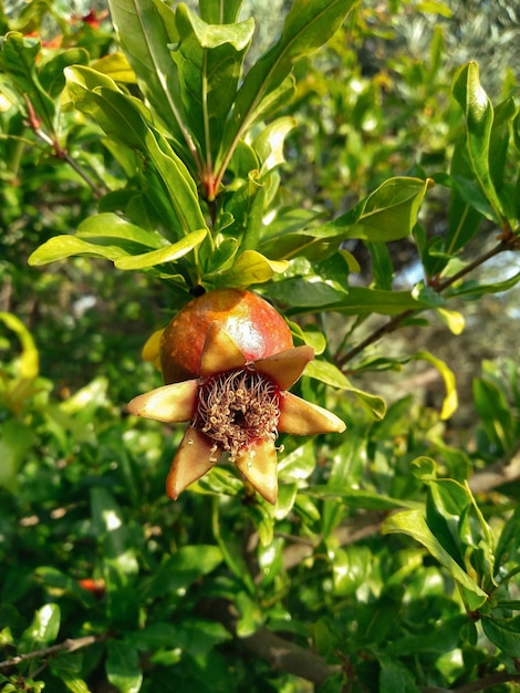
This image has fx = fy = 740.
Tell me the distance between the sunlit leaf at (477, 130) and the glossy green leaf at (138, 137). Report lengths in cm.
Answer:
~10.4 centimeters
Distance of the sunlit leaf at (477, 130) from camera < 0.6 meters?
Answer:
yep
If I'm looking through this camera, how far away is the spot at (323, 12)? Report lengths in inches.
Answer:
About 8.3 inches from the camera.
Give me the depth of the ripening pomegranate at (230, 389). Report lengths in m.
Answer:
About 0.207 meters.
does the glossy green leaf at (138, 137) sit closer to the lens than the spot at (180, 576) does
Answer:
yep
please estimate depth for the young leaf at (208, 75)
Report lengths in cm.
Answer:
Estimated at 21.5 centimeters.
